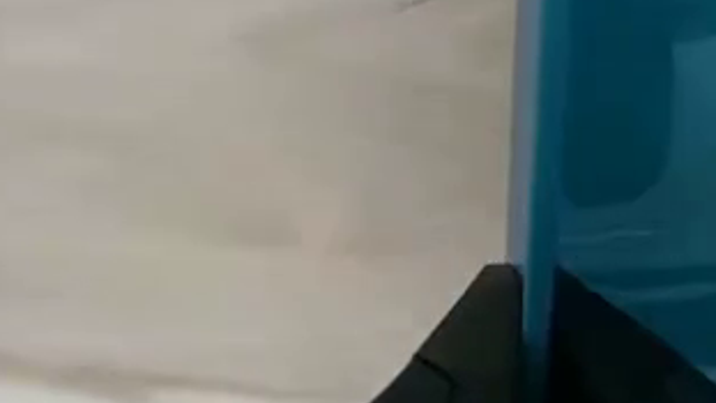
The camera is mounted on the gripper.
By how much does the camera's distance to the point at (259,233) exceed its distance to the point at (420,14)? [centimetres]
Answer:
About 3.7 cm
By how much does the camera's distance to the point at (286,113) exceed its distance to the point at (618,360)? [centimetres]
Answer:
About 12.4 cm
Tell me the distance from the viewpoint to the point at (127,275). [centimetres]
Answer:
About 23.2 cm
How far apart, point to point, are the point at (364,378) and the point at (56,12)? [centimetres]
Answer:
About 13.1 cm
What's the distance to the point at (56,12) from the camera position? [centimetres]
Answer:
About 20.4 cm
